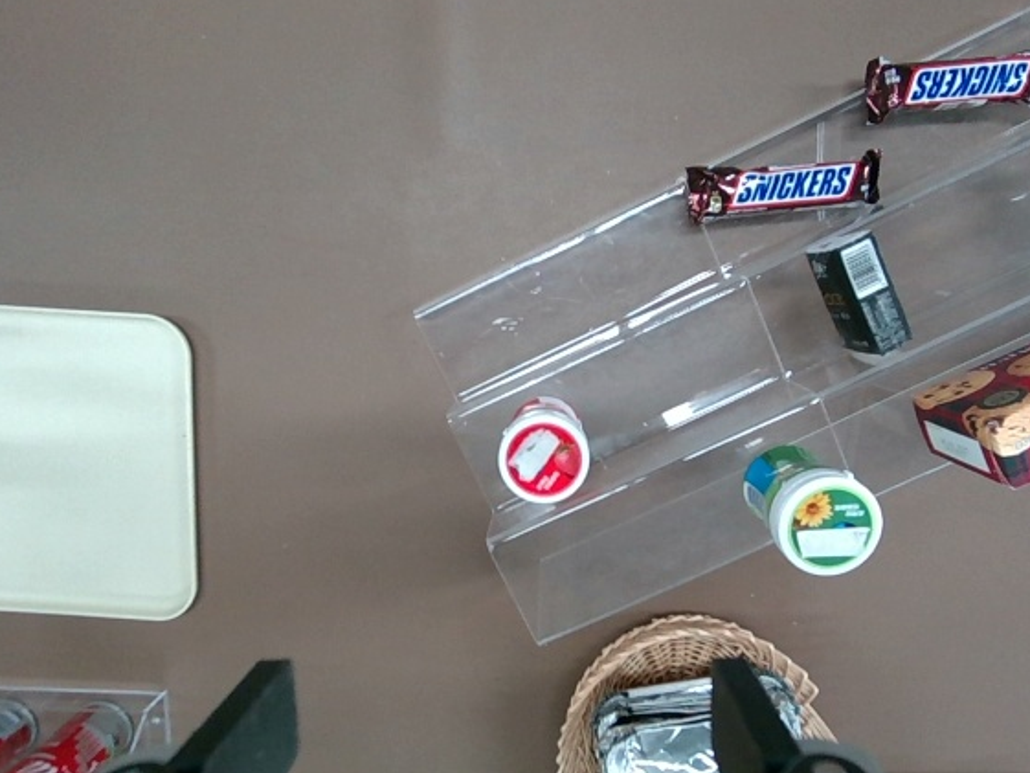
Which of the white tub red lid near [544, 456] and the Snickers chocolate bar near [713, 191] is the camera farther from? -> The Snickers chocolate bar lies farther out.
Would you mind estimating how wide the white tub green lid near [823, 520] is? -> Best guess: 52 mm.
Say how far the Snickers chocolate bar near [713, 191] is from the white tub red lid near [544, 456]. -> Estimated: 233 mm.
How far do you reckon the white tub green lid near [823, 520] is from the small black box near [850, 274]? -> Best guess: 158 mm.
